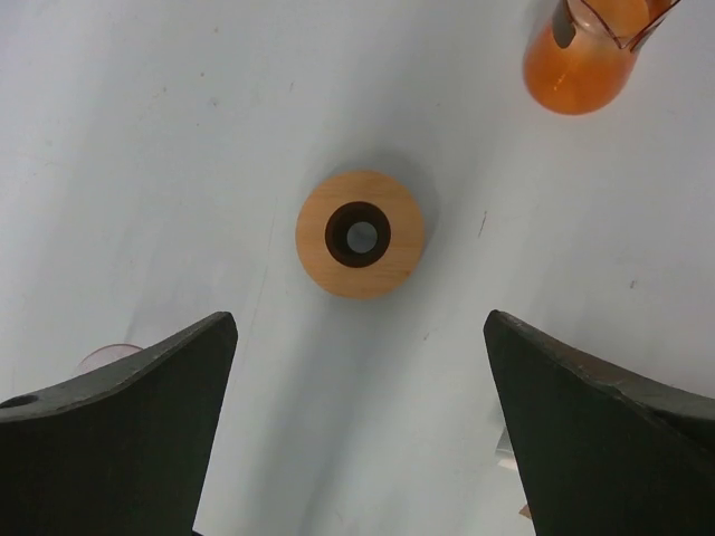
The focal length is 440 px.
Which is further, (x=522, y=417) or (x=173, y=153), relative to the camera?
(x=173, y=153)

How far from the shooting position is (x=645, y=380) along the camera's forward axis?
0.291 feet

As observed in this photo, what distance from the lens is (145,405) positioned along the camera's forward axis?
3.54 inches

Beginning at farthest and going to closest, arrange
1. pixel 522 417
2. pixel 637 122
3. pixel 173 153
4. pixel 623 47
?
1. pixel 173 153
2. pixel 637 122
3. pixel 623 47
4. pixel 522 417

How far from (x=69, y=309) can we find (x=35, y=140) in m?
0.205

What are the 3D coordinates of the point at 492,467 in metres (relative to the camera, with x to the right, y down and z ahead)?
(0.117, 0.178, 0.393)

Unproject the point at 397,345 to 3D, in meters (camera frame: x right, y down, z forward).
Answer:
(0.033, 0.071, 0.414)

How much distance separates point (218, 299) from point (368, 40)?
0.304 metres

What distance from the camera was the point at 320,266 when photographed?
41.0 cm

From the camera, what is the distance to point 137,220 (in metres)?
0.474

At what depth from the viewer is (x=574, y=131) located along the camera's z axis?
39.4 centimetres

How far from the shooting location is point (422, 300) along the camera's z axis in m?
0.412

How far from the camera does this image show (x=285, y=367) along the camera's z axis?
0.434 m

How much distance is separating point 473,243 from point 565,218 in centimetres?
8.5

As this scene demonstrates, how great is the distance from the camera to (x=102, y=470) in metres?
0.075

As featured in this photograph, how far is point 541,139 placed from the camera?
1.310 feet

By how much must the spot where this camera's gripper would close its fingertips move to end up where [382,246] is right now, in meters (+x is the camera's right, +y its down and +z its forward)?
(0.020, -0.040, 0.261)

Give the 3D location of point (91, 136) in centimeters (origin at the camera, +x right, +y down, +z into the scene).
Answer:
(-30.8, -15.2, 49.1)

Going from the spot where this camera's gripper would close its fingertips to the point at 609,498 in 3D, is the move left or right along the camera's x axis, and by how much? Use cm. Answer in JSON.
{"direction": "right", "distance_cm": 4.5}

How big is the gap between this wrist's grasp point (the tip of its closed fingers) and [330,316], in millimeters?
282

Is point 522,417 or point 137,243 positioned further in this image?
point 137,243

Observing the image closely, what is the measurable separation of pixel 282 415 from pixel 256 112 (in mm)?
312

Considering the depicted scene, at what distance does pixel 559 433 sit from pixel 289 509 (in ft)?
1.323

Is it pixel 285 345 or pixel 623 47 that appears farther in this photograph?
pixel 285 345

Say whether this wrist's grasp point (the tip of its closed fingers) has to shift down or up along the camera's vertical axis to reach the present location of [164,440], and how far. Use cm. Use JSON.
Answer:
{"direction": "down", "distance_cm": 2.2}

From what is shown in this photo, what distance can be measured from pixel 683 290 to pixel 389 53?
34.6 centimetres

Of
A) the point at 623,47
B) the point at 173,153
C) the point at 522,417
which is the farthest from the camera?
the point at 173,153
